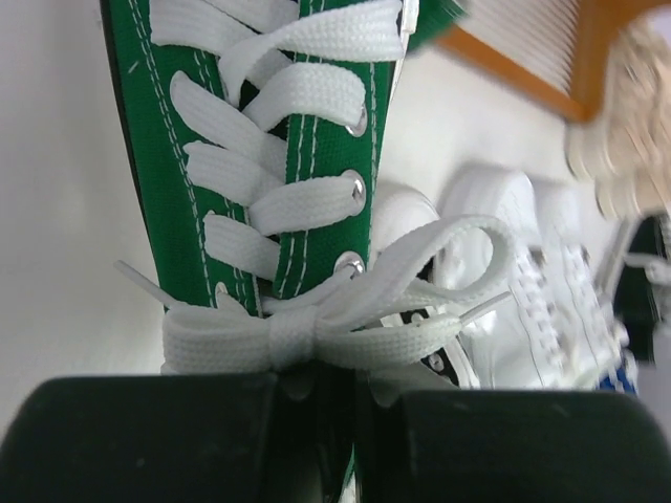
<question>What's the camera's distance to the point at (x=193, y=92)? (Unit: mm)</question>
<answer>95 mm</answer>
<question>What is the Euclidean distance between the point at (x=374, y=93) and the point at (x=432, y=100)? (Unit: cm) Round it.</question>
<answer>31 cm</answer>
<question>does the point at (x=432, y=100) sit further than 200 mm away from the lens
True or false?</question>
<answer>True</answer>
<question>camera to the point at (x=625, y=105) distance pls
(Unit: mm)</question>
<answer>483 mm</answer>
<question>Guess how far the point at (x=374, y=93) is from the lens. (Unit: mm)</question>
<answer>90 mm</answer>
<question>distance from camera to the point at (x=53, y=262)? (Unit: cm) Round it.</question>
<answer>21 cm</answer>
